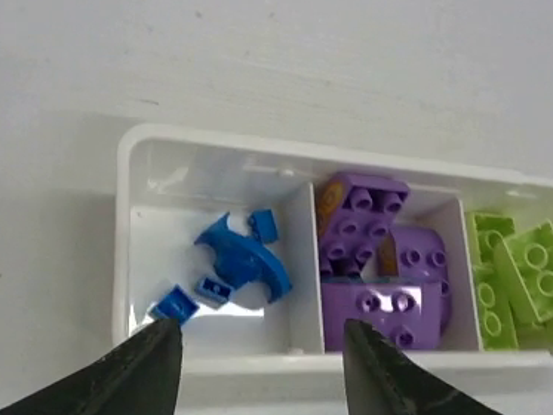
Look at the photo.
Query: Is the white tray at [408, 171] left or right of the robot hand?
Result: right
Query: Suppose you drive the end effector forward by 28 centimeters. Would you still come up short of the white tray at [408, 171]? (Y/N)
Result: N
